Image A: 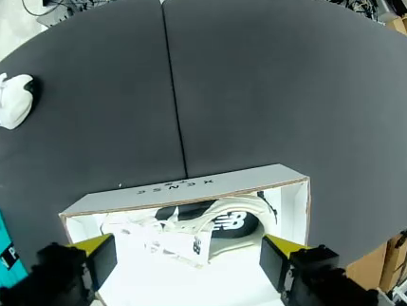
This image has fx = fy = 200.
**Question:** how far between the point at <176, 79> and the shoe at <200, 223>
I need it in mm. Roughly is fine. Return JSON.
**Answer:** {"value_mm": 234}

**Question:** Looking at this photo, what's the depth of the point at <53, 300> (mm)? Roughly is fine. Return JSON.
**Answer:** {"value_mm": 36}

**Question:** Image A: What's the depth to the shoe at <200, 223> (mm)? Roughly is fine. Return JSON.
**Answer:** {"value_mm": 249}

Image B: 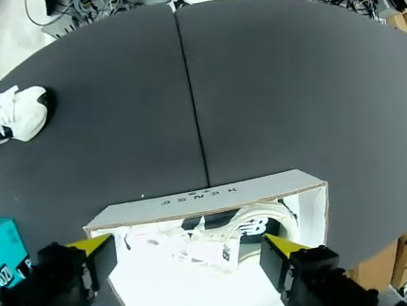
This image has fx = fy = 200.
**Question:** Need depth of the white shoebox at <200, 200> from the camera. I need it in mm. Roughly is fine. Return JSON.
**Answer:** {"value_mm": 296}

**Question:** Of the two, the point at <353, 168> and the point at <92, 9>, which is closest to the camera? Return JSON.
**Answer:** {"value": "point at <353, 168>"}

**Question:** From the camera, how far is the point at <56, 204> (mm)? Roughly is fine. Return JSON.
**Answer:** {"value_mm": 355}

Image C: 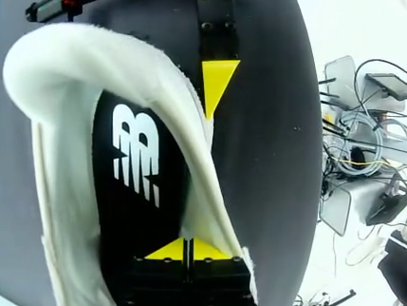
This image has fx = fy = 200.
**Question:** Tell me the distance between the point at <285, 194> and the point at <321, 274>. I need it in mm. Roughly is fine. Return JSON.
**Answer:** {"value_mm": 1503}

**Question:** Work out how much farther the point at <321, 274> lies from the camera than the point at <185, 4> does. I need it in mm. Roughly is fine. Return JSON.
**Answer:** {"value_mm": 956}

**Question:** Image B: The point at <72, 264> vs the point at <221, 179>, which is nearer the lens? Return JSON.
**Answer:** {"value": "point at <72, 264>"}

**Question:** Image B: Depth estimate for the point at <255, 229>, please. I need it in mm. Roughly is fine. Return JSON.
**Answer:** {"value_mm": 314}

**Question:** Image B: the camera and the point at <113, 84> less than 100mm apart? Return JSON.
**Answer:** {"value": false}

